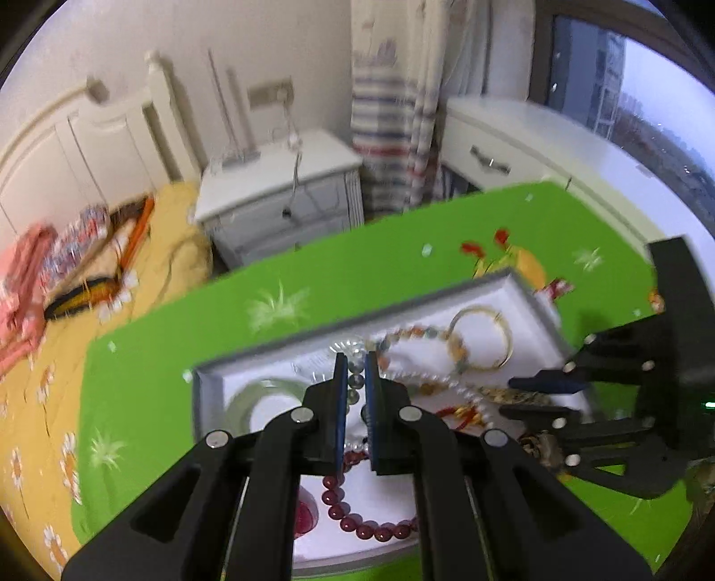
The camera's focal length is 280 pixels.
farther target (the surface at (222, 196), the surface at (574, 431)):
surface at (222, 196)
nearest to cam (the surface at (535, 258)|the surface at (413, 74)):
surface at (535, 258)
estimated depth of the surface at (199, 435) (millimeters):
159
